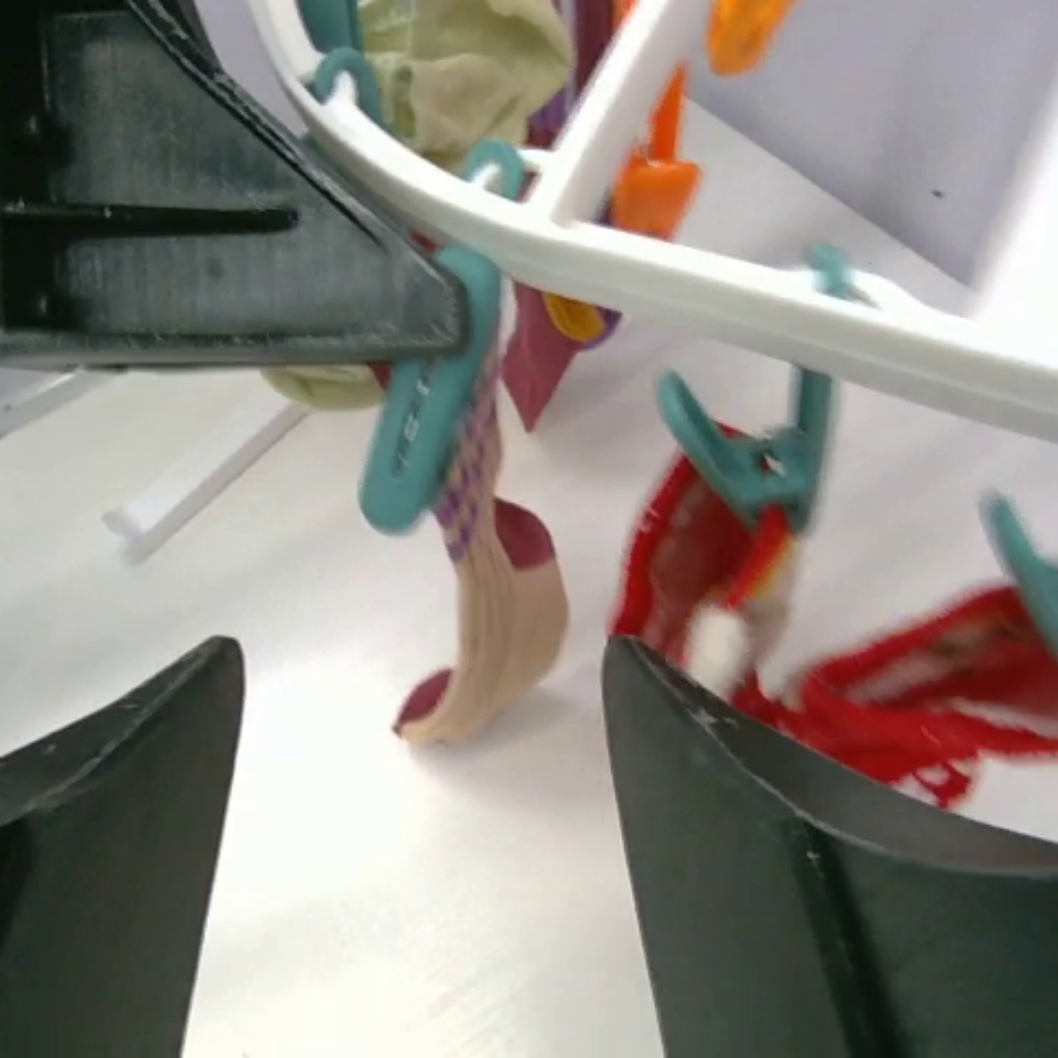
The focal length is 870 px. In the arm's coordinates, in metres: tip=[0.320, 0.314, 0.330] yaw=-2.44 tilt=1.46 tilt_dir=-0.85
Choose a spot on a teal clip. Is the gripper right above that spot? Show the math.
Teal clip: pixel (433, 391)
Going straight down, the gripper lands at: (523, 940)
Gap right in the image: about 0.004 m
Gap up in the image: about 0.048 m
Image right, in the arm's axes = (cos(yaw), sin(yaw)) = (cos(-2.44), sin(-2.44)) = (-0.764, -0.645)
Image up, in the arm's axes = (-sin(yaw), cos(yaw)) = (0.645, -0.764)
Move = gap right * image right + gap up * image up = 0.004 * (-0.764, -0.645) + 0.048 * (0.645, -0.764) = (0.028, -0.039) m
New position = tip + move = (0.320, 0.314) + (0.028, -0.039) = (0.348, 0.275) m
Length of the move = sqrt(0.028^2 + (-0.039)^2) = 0.048 m
Lined up (within 0.02 m)? 0.048 >= 0.02, so no
